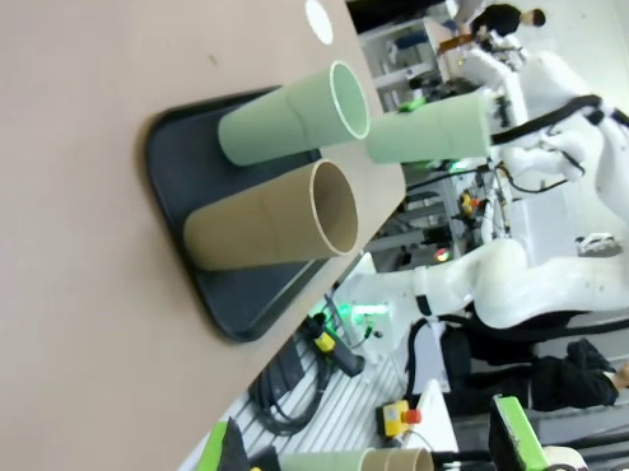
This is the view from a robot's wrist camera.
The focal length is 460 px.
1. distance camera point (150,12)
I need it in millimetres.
430 mm
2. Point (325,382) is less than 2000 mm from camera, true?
yes
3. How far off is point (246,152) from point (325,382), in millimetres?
533 mm
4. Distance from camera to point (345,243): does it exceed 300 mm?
yes
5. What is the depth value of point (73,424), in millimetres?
298 mm
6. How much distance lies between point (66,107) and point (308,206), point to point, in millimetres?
220 mm
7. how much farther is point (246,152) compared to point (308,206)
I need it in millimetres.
143 mm
